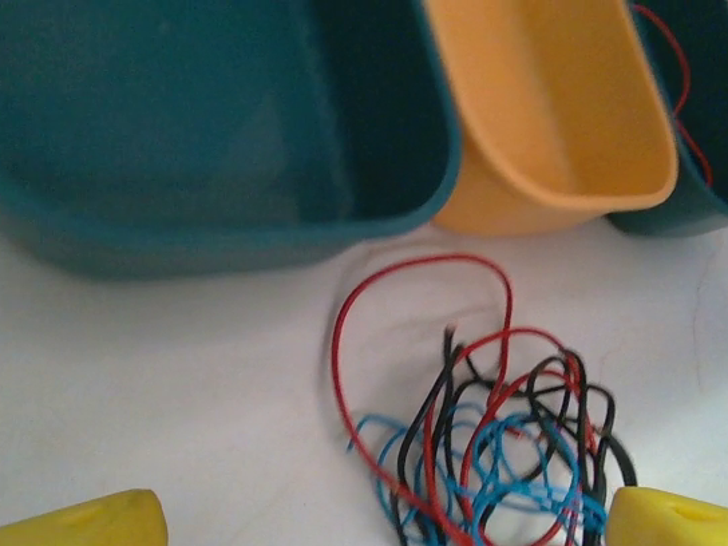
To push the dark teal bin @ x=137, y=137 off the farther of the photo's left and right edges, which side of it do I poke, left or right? left
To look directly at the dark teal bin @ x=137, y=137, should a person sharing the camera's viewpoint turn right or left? left
